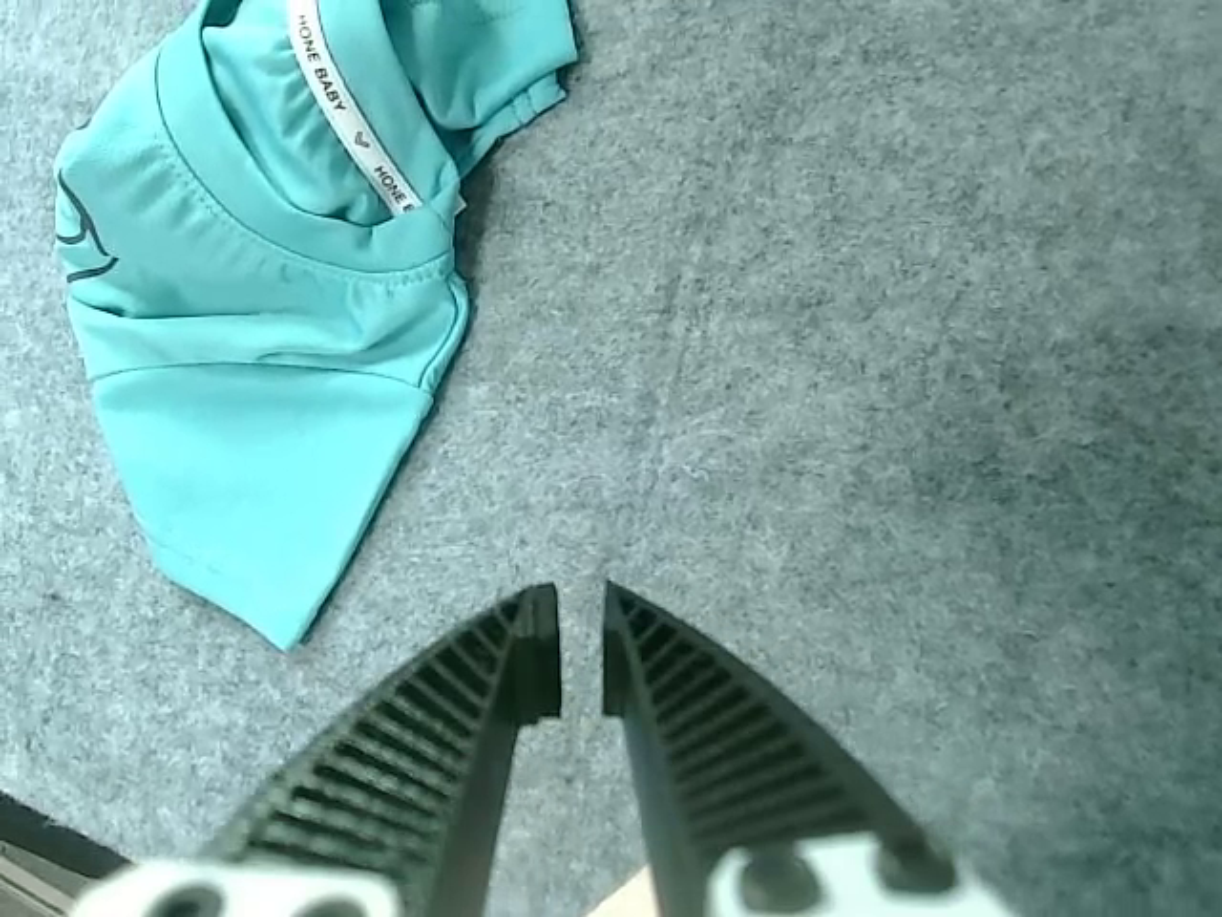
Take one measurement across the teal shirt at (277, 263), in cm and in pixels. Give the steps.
True size ≈ 13.8 cm
Edge pixels: (55, 170), (460, 340)
Apparent size = sqrt((460 - 55)^2 + (340 - 170)^2) = 439 px
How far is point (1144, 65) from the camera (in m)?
0.240
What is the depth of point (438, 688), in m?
0.107
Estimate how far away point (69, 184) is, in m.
0.277
